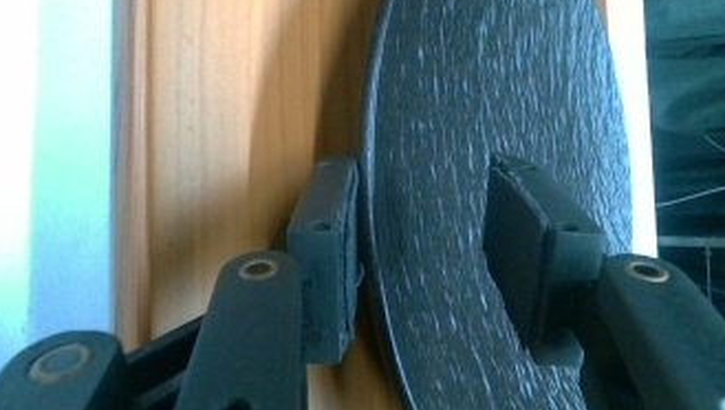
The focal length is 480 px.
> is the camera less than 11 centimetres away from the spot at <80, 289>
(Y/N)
Y
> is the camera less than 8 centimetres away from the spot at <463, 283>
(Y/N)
N
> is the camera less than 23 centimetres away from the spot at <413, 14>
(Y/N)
Y
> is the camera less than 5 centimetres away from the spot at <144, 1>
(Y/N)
N
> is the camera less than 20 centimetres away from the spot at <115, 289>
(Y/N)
Y
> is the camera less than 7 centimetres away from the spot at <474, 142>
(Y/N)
N
